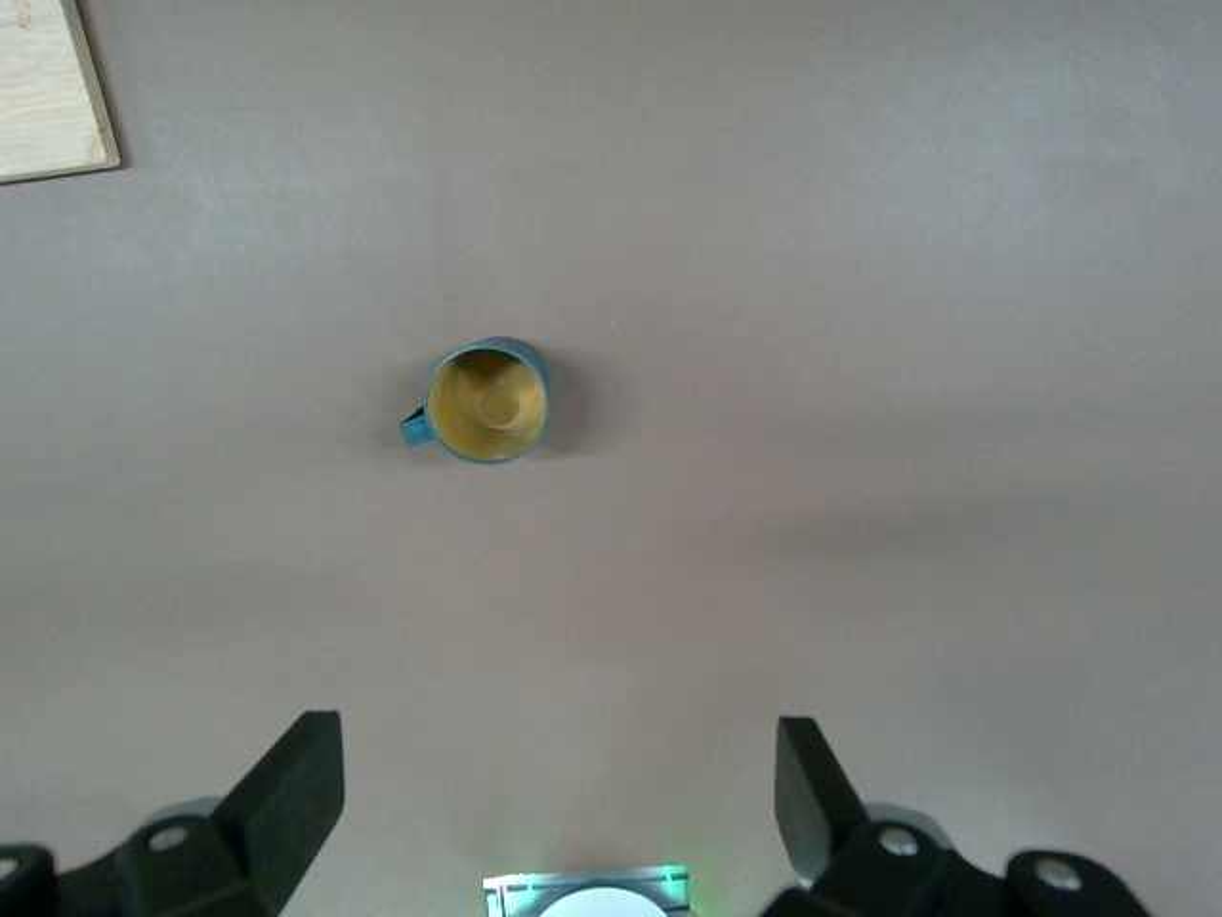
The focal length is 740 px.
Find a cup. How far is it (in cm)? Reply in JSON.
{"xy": [485, 405], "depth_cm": 58.7}
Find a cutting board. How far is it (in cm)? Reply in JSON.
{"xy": [52, 109], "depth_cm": 51.4}
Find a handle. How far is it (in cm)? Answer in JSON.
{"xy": [413, 428], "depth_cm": 51.4}
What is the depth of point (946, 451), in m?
0.614
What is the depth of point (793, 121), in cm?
54.4
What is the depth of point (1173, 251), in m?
0.581
